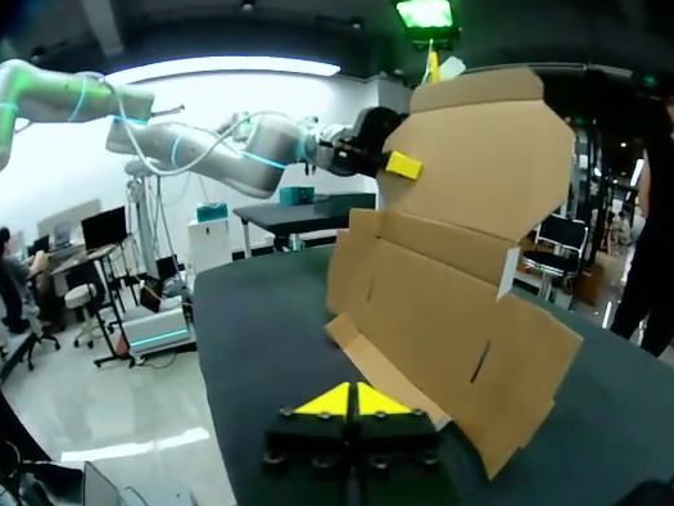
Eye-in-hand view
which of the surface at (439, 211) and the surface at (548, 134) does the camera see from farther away surface at (439, 211)
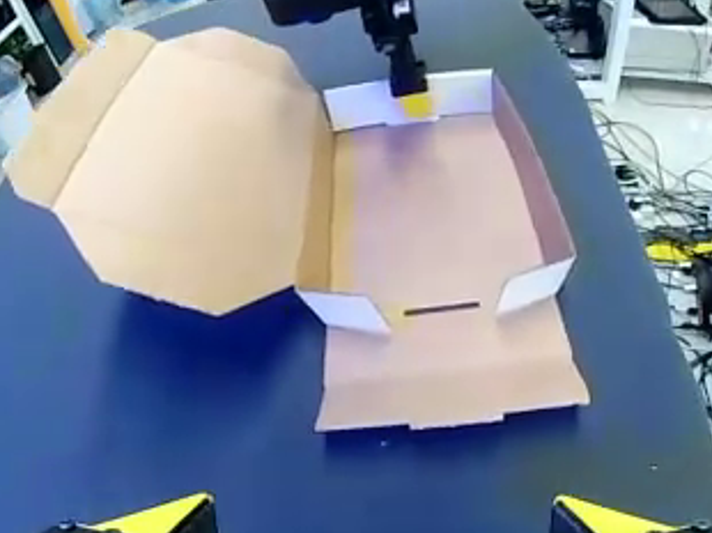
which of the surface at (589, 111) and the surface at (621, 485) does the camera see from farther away surface at (589, 111)
